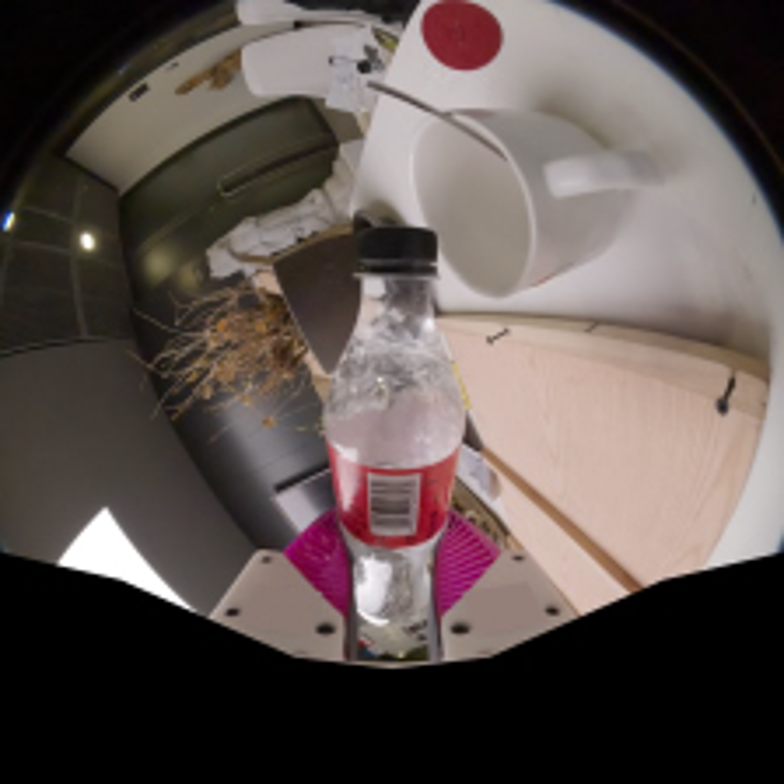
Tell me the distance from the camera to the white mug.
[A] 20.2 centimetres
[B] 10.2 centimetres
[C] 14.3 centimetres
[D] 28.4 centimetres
C
